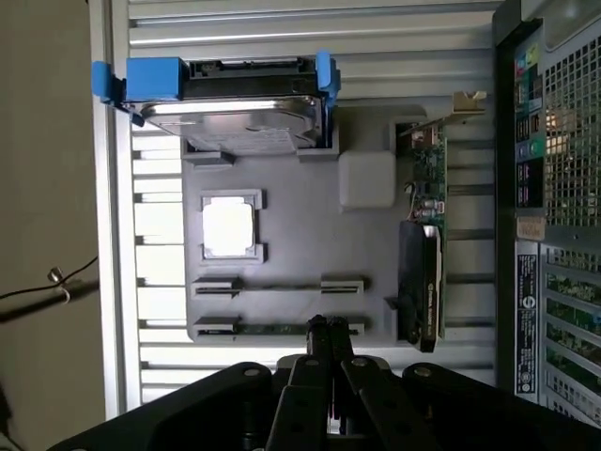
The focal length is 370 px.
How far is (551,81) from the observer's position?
25.5cm

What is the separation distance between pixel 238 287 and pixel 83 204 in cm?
107.1

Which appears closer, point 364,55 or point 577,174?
point 577,174

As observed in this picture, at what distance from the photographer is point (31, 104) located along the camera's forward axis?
1.18m

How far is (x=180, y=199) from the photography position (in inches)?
13.41

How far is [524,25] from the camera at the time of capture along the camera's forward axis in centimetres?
26.9

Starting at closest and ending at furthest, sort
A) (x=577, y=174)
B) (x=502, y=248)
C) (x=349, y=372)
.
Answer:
(x=349, y=372) < (x=577, y=174) < (x=502, y=248)

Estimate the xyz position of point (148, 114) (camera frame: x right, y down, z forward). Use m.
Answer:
(-0.078, -0.060, 0.189)

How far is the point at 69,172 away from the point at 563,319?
1323 mm

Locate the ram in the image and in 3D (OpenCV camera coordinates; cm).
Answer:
(272, 330), at (-2.4, 8.8, 32.4)

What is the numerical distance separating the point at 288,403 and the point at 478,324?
294mm

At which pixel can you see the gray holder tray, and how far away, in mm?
(300, 225), 325 mm

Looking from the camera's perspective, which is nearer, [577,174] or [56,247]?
[577,174]

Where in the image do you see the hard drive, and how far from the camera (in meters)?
(244, 113), 0.186 meters

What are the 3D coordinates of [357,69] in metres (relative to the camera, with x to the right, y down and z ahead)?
(0.051, -0.143, 0.327)

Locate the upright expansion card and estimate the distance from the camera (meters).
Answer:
(423, 243), 0.250 meters

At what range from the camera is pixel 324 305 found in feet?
1.07

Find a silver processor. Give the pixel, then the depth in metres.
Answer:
(229, 225), 0.316 metres

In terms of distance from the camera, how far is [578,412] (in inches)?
10.38

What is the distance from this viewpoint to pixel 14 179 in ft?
3.93

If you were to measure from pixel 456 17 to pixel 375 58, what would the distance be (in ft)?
0.26

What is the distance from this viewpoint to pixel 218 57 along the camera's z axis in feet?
1.10
